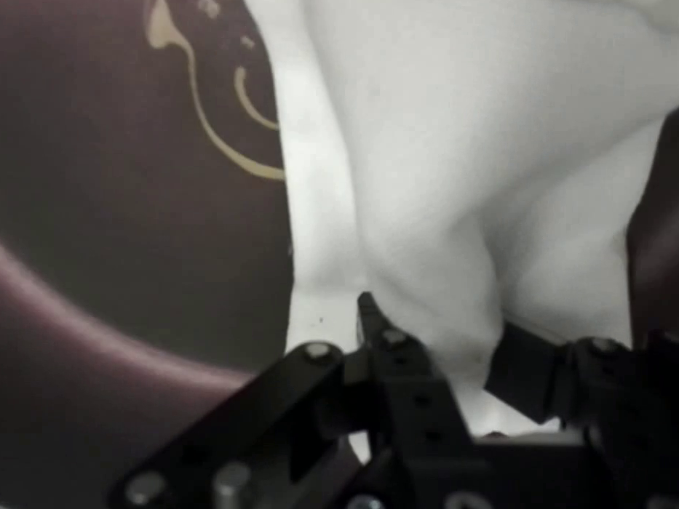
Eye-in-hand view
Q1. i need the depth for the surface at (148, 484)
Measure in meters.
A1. Close to 0.081 meters.

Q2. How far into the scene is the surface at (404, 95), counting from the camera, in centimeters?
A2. 12.5 centimeters or so.

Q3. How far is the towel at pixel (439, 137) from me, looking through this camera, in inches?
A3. Looks like 4.9 inches.

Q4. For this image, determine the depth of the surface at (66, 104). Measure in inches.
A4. 6.0 inches or so.

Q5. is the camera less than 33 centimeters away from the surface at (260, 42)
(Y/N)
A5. Y

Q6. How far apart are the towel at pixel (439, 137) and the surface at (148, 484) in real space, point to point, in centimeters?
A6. Just about 9.2 centimeters.

